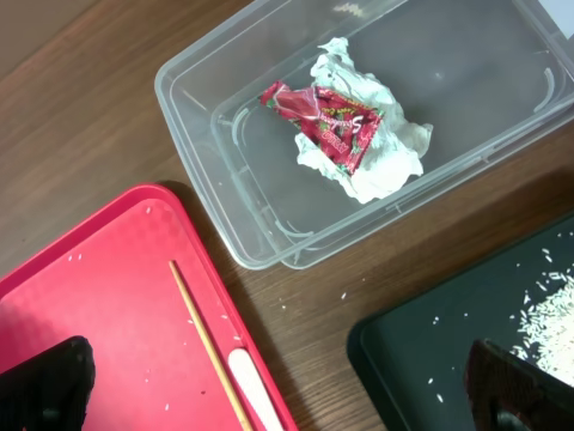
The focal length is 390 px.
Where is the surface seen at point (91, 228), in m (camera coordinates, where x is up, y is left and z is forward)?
(-0.014, 0.213, 0.415)

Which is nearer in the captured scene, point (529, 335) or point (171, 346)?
point (529, 335)

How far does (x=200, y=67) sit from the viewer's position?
32.0 cm

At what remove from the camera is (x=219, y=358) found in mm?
373

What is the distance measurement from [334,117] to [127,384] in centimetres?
33.3

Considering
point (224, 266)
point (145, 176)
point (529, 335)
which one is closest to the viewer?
point (529, 335)

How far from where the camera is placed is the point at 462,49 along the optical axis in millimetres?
353

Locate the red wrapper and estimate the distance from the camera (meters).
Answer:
[327, 120], 0.338 meters

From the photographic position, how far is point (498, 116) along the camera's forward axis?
33.9 cm

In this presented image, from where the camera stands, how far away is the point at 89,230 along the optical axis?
0.417 meters

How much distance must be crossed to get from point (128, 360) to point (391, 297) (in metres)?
0.272

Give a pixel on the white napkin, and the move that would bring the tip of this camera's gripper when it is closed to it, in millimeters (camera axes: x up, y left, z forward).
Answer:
(385, 162), offset (78, -83, 226)

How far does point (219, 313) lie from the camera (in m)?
0.378

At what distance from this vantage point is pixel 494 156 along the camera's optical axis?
33.6 centimetres

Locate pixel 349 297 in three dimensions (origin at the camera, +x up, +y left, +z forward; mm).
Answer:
(-74, -57, 354)

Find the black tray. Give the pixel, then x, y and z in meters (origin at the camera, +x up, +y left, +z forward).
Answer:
(439, 347), at (-0.112, -0.129, 0.330)

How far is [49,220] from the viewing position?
1.451 ft

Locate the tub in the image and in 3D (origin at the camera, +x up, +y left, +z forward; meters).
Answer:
(246,228), at (-0.010, 0.033, 0.317)

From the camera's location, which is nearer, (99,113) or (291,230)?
(291,230)

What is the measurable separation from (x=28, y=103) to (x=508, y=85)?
1.745ft

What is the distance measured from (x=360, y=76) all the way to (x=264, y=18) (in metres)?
0.093
